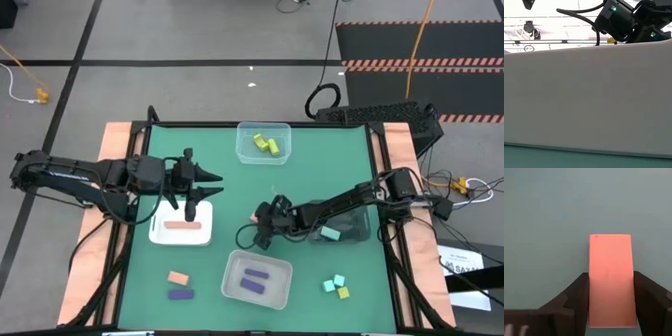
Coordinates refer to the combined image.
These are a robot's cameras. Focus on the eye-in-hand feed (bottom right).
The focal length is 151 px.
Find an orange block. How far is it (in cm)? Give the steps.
Location: (610, 280)
Endpoints: (613, 234), (613, 327)
Apparent span = 327 - 234 = 93 px
True span: about 5.9 cm
Depth = focal length * true span / apparent span = 151 * 5.9 / 93 = 9.6 cm
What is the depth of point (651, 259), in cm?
11.4
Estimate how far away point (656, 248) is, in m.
0.115
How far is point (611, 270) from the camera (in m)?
0.098
